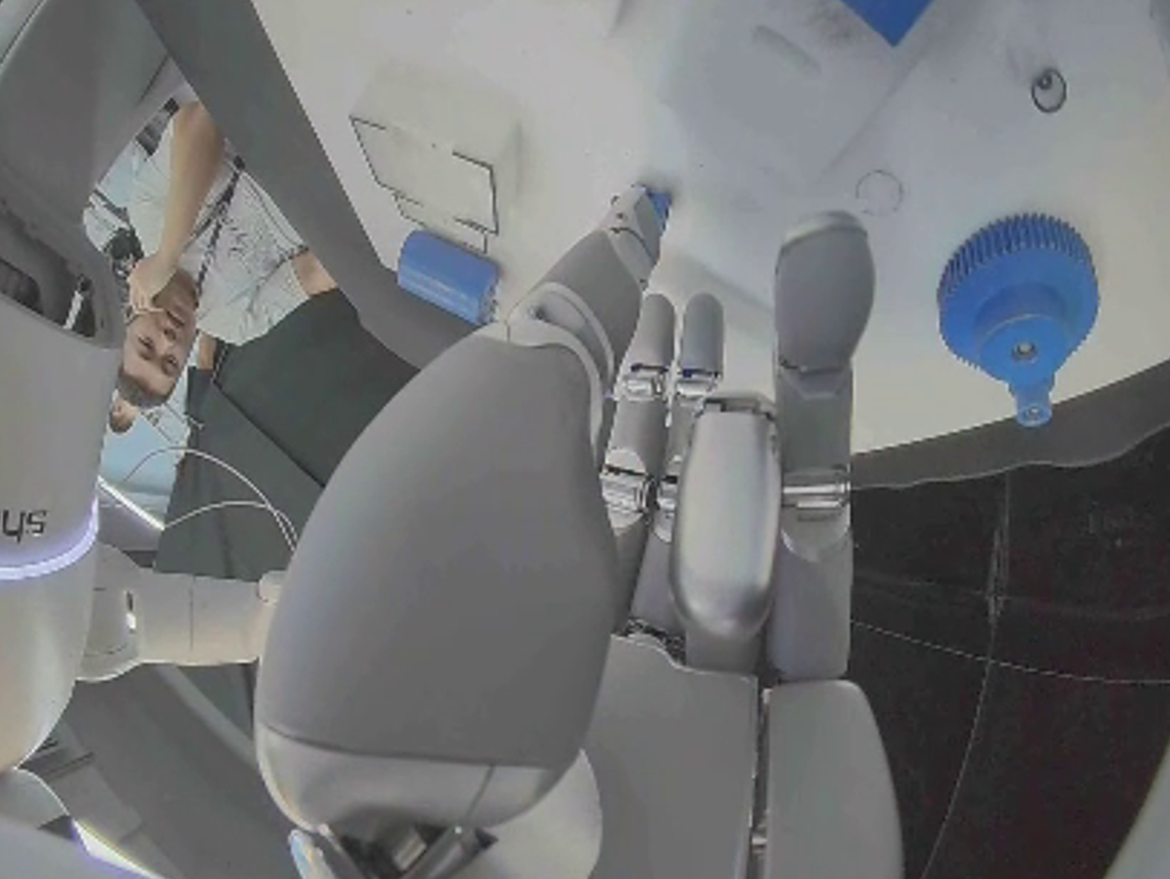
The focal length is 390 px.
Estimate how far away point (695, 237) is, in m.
0.148
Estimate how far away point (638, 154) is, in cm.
12.6
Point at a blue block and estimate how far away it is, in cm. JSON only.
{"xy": [430, 269], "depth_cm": 22.9}
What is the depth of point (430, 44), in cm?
11.5
